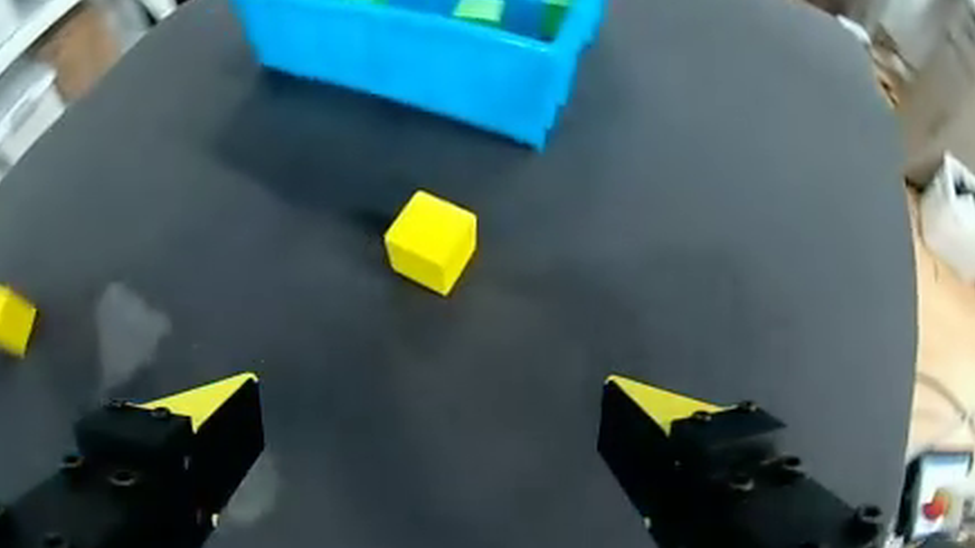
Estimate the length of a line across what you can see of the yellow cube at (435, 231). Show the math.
Physical span ~ 4.0 cm
Opposite edges: (411, 280), (450, 202)
Apparent span = sqrt((450 - 411)**2 + (280 - 202)**2) = 87 px
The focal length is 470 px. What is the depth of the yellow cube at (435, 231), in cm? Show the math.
Distance from the camera = focal length * physical span / apparent span = 470 * 4.0 / 87 = 21.6 cm
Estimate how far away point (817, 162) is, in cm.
24.9
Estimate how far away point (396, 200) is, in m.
0.254
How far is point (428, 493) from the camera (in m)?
0.169
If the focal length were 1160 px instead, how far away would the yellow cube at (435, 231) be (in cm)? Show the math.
Distance from the camera = focal length * physical span / apparent span = 1160 * 4.0 / 87 = 53.3 cm
